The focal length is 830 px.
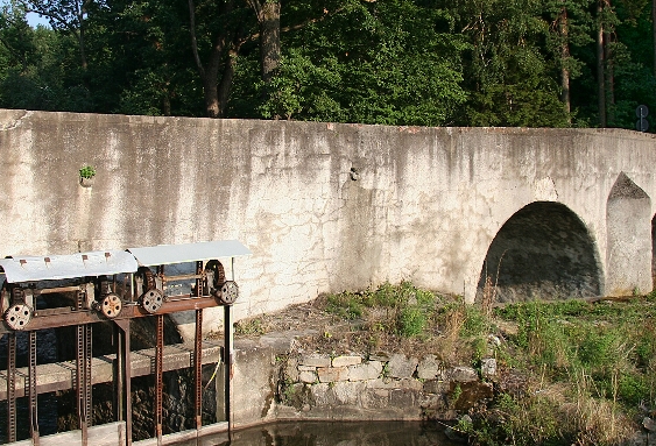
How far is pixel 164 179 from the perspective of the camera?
9866 mm

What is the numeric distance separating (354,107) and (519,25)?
711 centimetres

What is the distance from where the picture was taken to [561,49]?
24715 mm

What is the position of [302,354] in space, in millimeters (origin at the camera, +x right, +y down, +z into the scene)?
(-312, 1595, 10182)

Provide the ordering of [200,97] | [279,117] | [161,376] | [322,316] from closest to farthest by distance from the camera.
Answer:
[161,376] < [322,316] < [279,117] < [200,97]

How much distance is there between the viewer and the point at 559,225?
14814 millimetres

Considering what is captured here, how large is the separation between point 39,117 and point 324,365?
4.39 metres

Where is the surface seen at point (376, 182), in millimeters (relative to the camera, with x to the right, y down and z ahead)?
(705, -591, 11979)

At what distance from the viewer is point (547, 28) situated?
926 inches

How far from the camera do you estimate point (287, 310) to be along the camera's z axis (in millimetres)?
11124

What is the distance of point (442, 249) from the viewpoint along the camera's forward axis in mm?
12737

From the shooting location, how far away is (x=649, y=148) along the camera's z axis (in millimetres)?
16215

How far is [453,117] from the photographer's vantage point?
22729 mm

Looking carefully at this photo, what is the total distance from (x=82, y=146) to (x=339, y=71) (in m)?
9.42

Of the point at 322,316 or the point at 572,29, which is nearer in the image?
the point at 322,316

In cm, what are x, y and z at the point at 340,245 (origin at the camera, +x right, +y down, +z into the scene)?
(18, 31, 1167)

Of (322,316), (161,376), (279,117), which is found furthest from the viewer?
(279,117)

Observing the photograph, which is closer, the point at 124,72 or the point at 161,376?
the point at 161,376

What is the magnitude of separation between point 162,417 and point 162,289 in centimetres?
146

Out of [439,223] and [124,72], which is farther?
[124,72]

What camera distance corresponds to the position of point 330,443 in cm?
961

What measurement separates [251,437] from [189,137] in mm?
3598

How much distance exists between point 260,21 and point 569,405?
36.8 ft
